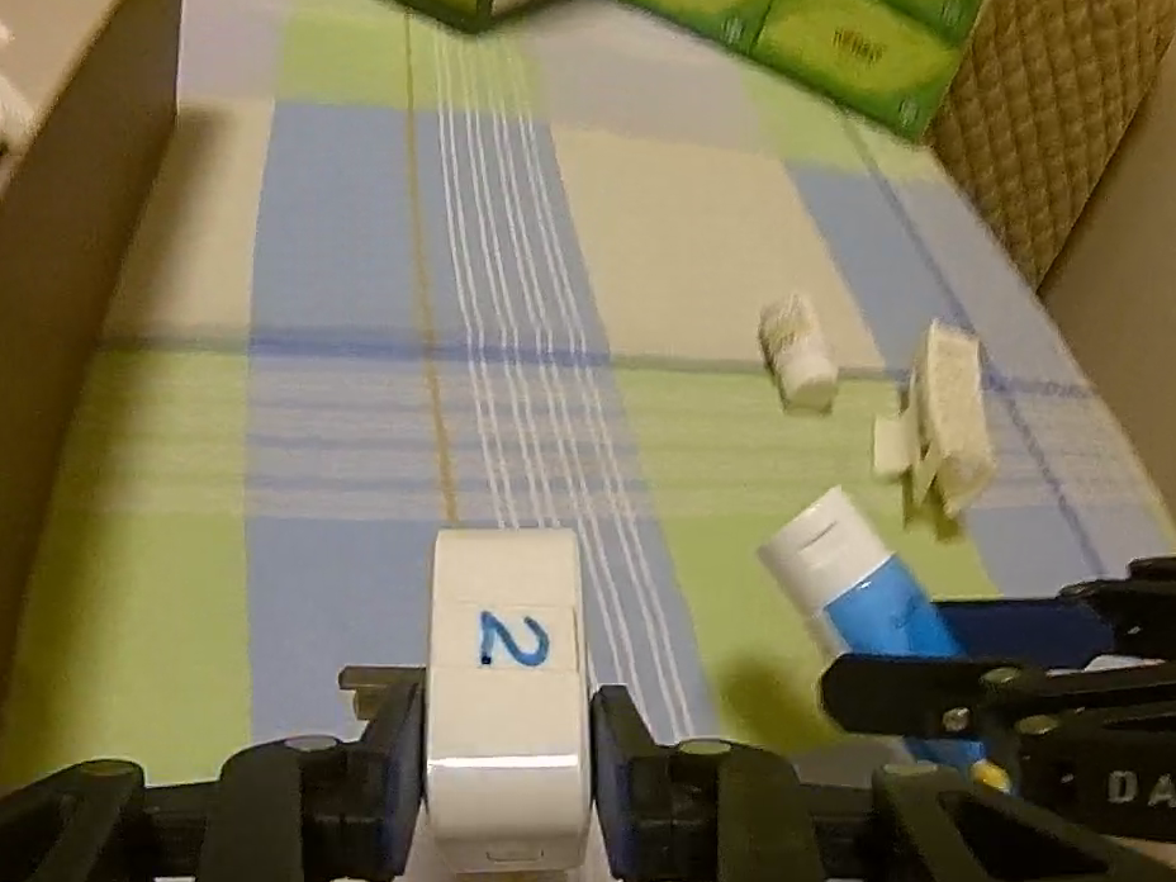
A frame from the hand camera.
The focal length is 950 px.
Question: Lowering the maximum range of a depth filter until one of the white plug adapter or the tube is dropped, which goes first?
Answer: the tube

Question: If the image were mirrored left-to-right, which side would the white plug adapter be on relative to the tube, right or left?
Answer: right

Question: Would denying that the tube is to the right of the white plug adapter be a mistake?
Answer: yes

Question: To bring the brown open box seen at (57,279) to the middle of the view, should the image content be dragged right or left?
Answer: right

